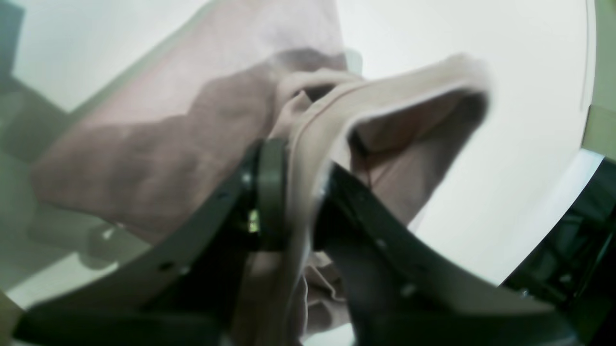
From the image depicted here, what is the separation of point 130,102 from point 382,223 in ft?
0.481

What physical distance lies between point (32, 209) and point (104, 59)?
0.289 ft

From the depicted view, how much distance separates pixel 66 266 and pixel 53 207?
0.130ft

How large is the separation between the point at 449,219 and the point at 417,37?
0.234m

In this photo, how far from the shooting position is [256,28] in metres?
0.163

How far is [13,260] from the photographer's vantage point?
0.463ft

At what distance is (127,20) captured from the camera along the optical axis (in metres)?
0.130

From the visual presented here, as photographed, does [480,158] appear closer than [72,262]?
No

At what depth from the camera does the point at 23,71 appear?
0.380 feet

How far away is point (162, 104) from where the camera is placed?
0.150 m

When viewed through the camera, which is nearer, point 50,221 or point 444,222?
point 50,221

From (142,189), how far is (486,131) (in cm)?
34.6

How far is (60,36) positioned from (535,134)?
1.729ft

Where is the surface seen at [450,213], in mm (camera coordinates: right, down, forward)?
(182, 52, 337)

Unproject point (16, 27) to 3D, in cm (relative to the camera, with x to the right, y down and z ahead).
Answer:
(-12.5, -6.3, 11.0)

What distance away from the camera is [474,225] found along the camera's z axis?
0.401 meters

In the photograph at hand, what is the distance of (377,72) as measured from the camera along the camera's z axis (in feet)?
0.695

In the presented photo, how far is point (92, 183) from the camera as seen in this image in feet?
0.472

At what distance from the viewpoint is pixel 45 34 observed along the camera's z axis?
11.7cm

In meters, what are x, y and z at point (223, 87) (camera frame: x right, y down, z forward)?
(-0.052, -0.052, 0.161)
